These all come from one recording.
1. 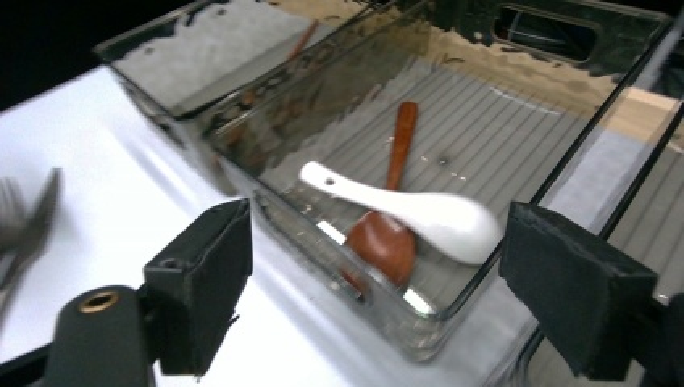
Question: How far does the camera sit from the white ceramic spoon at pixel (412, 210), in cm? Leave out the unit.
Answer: 21.7

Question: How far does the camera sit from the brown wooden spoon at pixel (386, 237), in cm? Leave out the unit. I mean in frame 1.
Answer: 20.8

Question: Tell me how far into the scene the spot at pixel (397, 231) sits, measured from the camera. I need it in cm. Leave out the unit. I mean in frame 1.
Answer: 21.1

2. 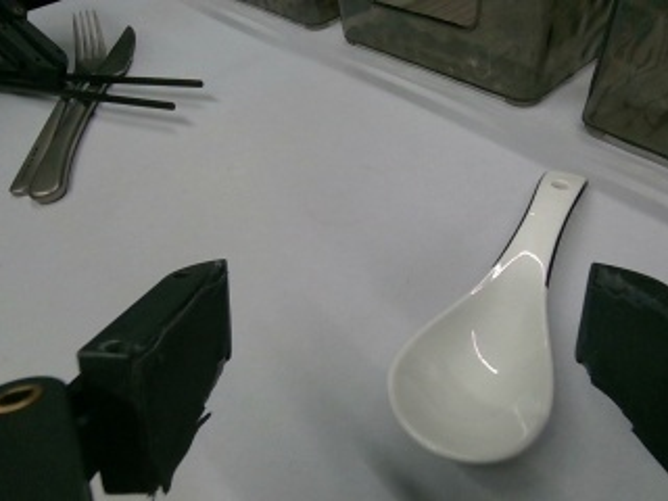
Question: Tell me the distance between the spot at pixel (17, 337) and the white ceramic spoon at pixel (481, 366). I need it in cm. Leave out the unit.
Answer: 17.6

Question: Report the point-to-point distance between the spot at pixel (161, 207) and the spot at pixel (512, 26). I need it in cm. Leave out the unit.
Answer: 18.5

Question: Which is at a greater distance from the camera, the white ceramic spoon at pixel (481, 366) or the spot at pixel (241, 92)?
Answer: spot at pixel (241, 92)

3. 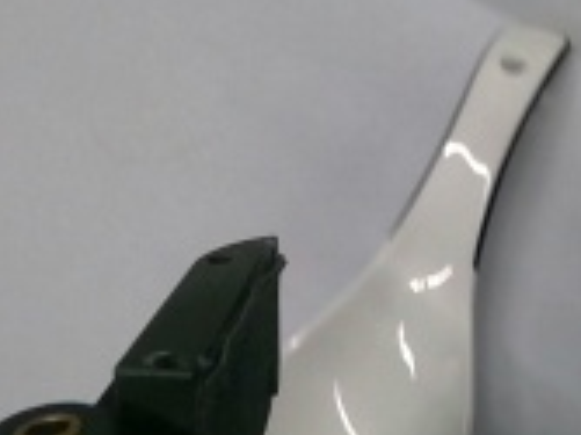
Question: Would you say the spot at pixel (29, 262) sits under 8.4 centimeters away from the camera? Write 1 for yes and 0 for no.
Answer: 0

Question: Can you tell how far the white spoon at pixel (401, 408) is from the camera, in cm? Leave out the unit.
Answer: 13.0

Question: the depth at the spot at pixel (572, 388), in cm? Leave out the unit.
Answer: 13.5

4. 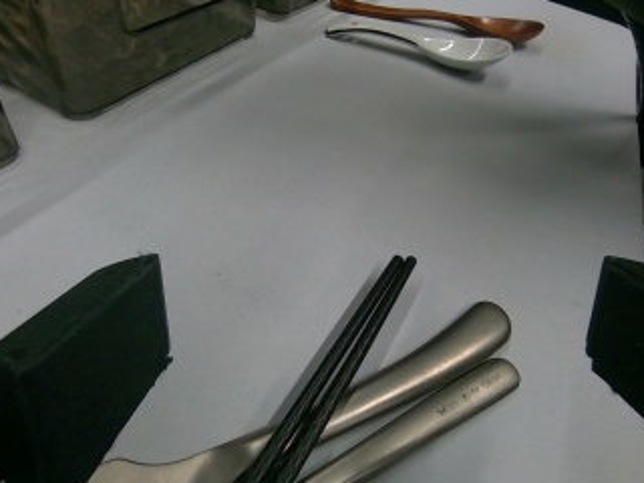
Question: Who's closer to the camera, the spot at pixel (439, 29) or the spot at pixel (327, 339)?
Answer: spot at pixel (327, 339)

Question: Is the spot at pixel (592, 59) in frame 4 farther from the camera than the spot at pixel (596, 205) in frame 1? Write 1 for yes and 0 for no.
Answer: 1

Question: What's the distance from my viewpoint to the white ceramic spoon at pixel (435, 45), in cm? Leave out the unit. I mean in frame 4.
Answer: 31.8

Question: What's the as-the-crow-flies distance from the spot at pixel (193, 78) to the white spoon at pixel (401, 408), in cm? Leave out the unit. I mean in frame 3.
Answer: 10.6

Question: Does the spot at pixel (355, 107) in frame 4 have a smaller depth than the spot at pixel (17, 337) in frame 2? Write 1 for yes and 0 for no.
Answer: 0

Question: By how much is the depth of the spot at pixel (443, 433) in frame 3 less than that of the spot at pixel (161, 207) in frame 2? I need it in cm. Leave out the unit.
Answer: 9.8

